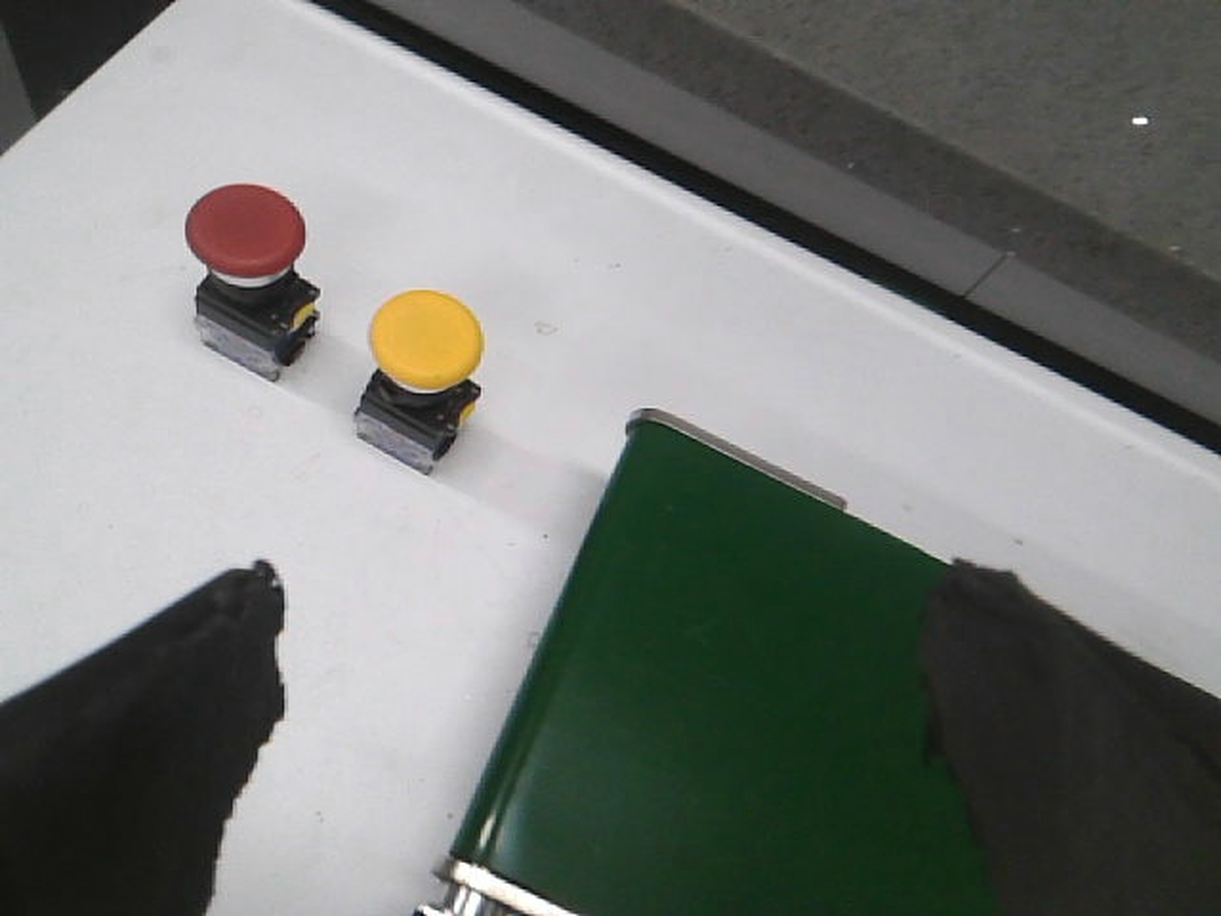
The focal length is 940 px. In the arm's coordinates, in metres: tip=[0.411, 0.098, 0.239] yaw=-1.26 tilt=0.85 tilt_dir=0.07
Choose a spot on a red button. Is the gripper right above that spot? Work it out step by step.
Red button: pixel (243, 228)
Where the gripper would land: (402, 814)
Offset right in the image: about -0.079 m
Offset up in the image: about 0.176 m
Image right, in the arm's axes = (cos(yaw), sin(yaw)) = (cos(-1.26), sin(-1.26)) = (0.306, -0.952)
Image up, in the arm's axes = (-sin(yaw), cos(yaw)) = (0.952, 0.306)
Move = offset right * image right + offset up * image up = -0.079 * (0.306, -0.952) + 0.176 * (0.952, 0.306) = (0.143, 0.129) m
Target = tip + move = (0.411, 0.098) + (0.143, 0.129) = (0.554, 0.227) m
Distance to move = sqrt(0.143^2 + 0.129^2) = 0.193 m
Lined up (within 0.02 m)? 0.193 >= 0.02, so no
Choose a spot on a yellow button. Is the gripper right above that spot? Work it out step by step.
Yellow button: pixel (426, 338)
Where the gripper would land: (402, 814)
Offset right in the image: about -0.015 m (measured parallel to the ground, though from here the point appears right of the landing spot)
Offset up in the image: about 0.142 m
Image right, in the arm's axes = (cos(yaw), sin(yaw)) = (cos(-1.26), sin(-1.26)) = (0.306, -0.952)
Image up, in the arm's axes = (-sin(yaw), cos(yaw)) = (0.952, 0.306)
Move = offset right * image right + offset up * image up = -0.015 * (0.306, -0.952) + 0.142 * (0.952, 0.306) = (0.131, 0.058) m
Target = tip + move = (0.411, 0.098) + (0.131, 0.058) = (0.542, 0.156) m
Distance to move = sqrt(0.131^2 + 0.058^2) = 0.143 m
Lined up (within 0.02 m)? 0.143 >= 0.02, so no
